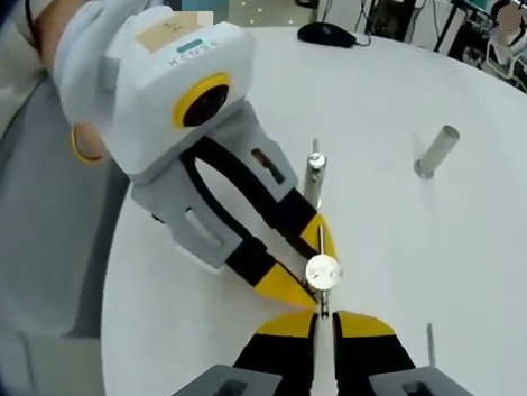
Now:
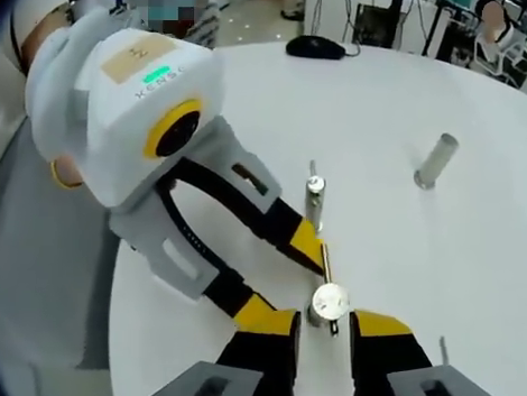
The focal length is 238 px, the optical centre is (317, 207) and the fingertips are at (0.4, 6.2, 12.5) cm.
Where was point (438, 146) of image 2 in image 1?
[439, 137]
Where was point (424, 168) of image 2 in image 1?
[424, 158]
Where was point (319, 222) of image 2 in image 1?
[317, 199]
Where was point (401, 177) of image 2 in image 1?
[403, 166]
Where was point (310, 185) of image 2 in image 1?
[311, 161]
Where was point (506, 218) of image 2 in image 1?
[502, 214]
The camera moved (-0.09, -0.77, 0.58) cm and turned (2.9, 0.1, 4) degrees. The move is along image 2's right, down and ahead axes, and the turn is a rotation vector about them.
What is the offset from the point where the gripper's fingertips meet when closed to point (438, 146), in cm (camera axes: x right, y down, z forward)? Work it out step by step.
Match in image 1: (439, 137)
Lens distortion: too large to triangulate
Depth by eye ≈ 19.5 cm
Right of the camera ≈ 11.2 cm
Down from the camera ≈ -5.7 cm
From the fingertips = (right, down, depth) - fingertips = (11.2, -5.7, 19.5) - (0.4, 6.2, 12.5) = (10.8, -11.9, 7.0) cm
Between the fingers? no
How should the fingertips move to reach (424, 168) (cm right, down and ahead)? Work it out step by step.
Match in image 1: (424, 158)
Lens distortion: too large to triangulate
Depth by eye ≈ 22.5 cm
Right of the camera ≈ 10.9 cm
Down from the camera ≈ -4.0 cm
From the fingertips = (right, down, depth) - fingertips = (10.9, -4.0, 22.5) - (0.4, 6.2, 12.5) = (10.5, -10.2, 10.0) cm
Between the fingers? no
